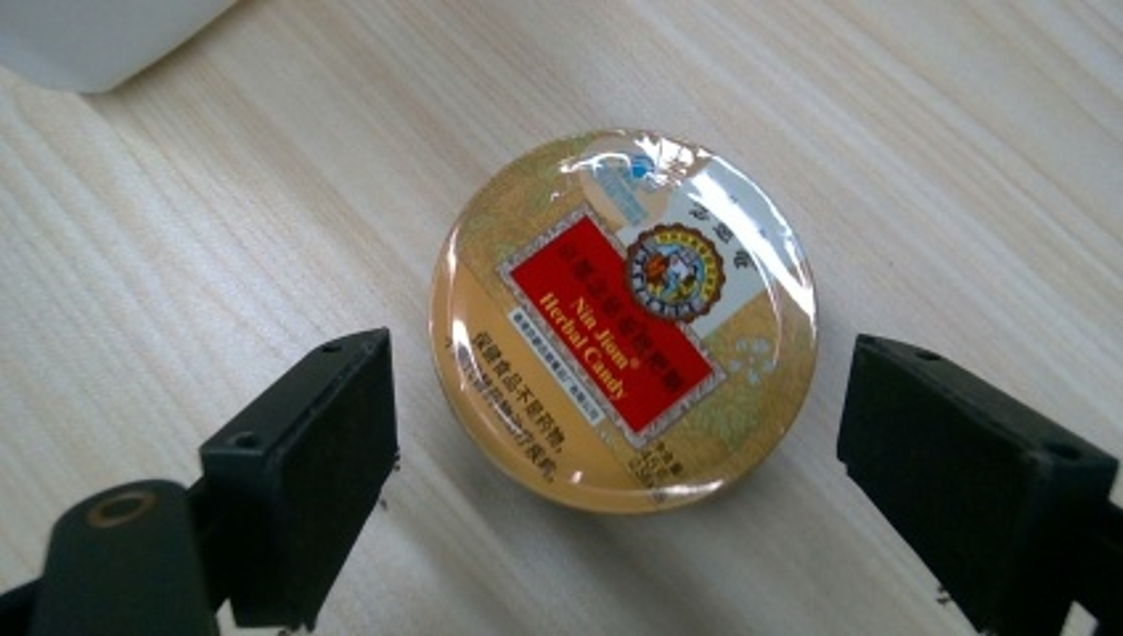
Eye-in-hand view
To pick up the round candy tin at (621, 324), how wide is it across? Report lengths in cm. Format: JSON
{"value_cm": 6.6}

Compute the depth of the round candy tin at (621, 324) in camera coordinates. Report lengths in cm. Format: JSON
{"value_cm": 9.8}

